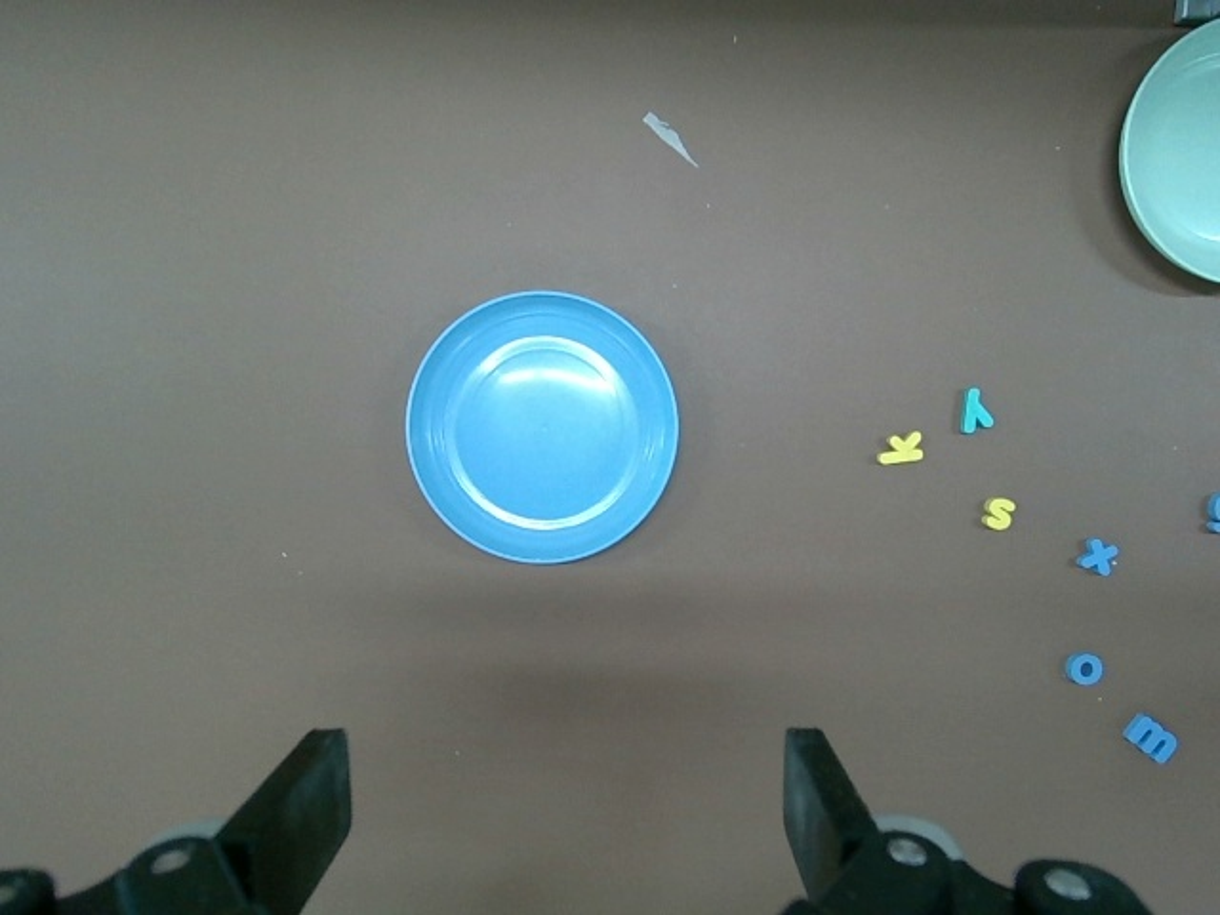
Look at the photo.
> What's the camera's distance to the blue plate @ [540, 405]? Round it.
The camera is 55 centimeters from the blue plate @ [540, 405].
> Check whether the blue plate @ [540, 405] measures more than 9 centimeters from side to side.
Yes.
